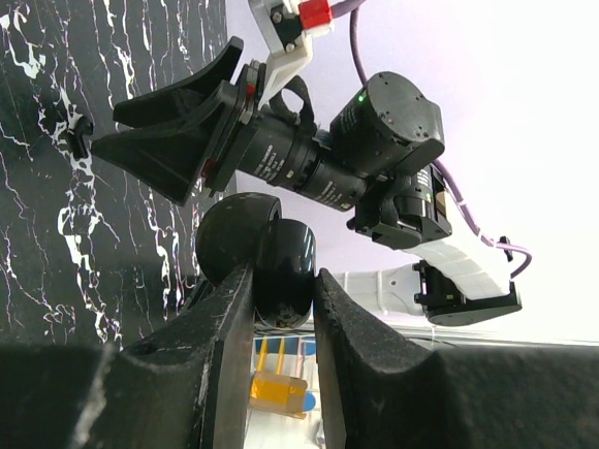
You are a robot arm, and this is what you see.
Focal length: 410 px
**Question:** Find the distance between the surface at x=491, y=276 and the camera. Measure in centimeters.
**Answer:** about 45.6 cm

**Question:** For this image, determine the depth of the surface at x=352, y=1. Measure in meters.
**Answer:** about 0.239 m

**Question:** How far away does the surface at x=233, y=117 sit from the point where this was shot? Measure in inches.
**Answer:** about 10.1 in

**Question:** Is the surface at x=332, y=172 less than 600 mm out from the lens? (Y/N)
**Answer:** Y

